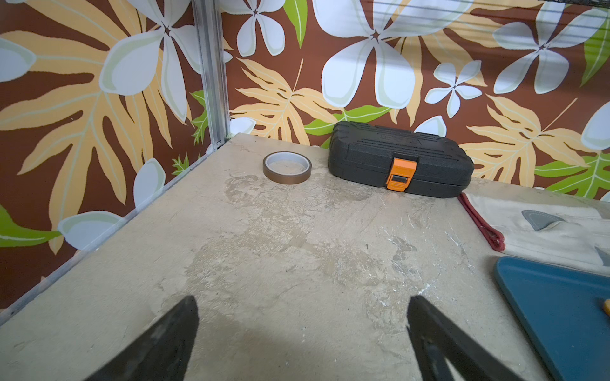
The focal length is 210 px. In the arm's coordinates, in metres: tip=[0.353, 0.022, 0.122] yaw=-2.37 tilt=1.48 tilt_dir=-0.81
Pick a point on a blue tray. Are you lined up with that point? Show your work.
Blue tray: pixel (556, 298)
Going straight down, the gripper lands: below the picture
Offset right in the picture: about 0.296 m
Offset up in the picture: about 0.088 m
Picture right, in the arm's axes = (cos(yaw), sin(yaw)) = (cos(-2.37), sin(-2.37)) = (-0.717, -0.697)
Picture up, in the arm's axes = (-sin(yaw), cos(yaw)) = (0.697, -0.717)
Move = offset right * picture right + offset up * picture up = 0.296 * (-0.717, -0.697) + 0.088 * (0.697, -0.717) = (-0.151, -0.269) m
New position = tip + move = (0.353, 0.022) + (-0.151, -0.269) = (0.202, -0.247) m
Distance to move = sqrt((-0.151)^2 + (-0.269)^2) = 0.308 m
Lined up (within 0.02 m)? 0.308 >= 0.02, so no
